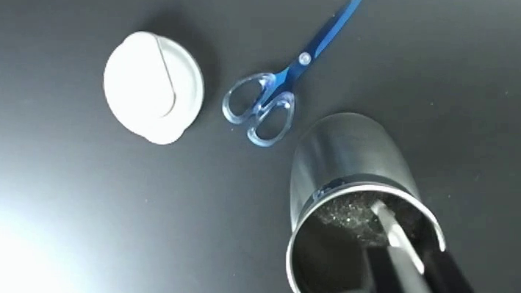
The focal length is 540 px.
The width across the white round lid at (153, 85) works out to 88mm.
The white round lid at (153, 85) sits 473mm from the camera.
